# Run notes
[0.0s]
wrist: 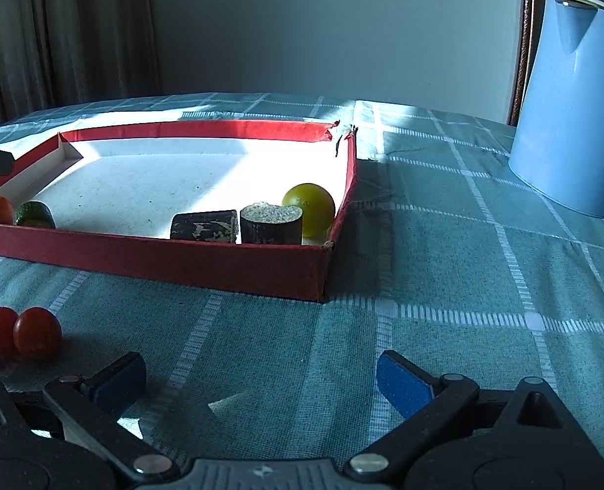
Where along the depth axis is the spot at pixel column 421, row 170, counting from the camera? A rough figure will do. 34 cm
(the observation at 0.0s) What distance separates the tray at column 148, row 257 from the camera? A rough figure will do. 18 cm
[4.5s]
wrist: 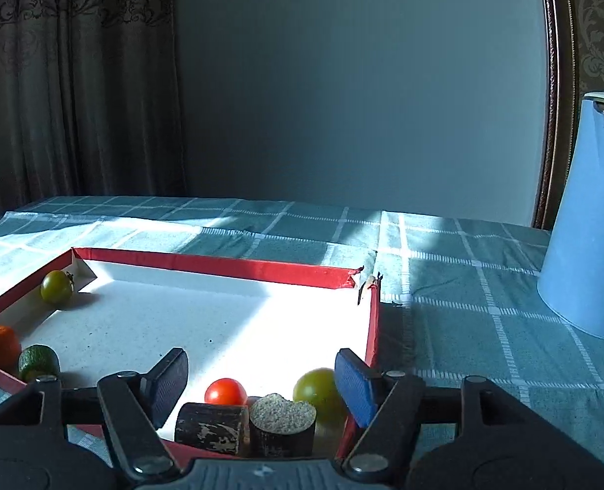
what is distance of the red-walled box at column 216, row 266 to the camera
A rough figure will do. 33 cm
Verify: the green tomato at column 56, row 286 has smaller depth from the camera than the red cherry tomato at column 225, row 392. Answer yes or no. no
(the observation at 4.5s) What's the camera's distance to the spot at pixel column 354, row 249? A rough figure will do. 43 cm
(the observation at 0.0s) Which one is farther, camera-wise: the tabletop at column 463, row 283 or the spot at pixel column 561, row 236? the spot at pixel column 561, row 236
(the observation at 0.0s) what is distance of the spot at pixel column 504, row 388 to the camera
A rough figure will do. 14 cm
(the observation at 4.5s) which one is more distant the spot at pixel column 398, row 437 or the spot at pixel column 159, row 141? the spot at pixel column 159, row 141
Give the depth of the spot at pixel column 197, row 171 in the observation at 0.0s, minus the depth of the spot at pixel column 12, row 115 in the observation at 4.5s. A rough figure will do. -42 cm
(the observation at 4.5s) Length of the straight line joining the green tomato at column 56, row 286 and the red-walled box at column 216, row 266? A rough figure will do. 16 cm
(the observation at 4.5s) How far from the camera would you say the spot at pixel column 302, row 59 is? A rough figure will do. 105 cm
